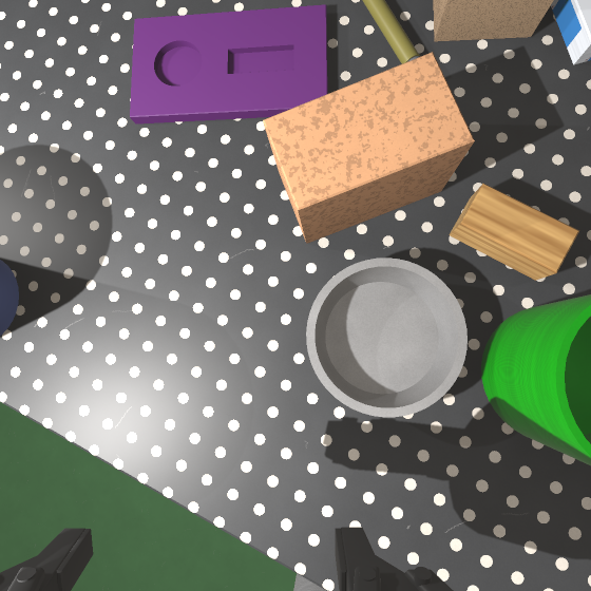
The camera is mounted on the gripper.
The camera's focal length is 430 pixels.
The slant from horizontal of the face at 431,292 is 76°.
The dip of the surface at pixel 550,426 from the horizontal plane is 90°.
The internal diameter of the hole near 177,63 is 3.0 cm.
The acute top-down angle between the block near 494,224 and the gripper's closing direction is 31°.
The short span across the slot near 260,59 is 1.6 cm.
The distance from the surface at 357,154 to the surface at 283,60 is 11.4 cm.
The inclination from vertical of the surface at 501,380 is 0°.
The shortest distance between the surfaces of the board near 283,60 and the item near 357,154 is 2.4 cm.
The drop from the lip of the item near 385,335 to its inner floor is 2.0 cm.
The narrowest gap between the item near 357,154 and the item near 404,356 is 2.6 cm.
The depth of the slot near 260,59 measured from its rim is 0.4 cm.
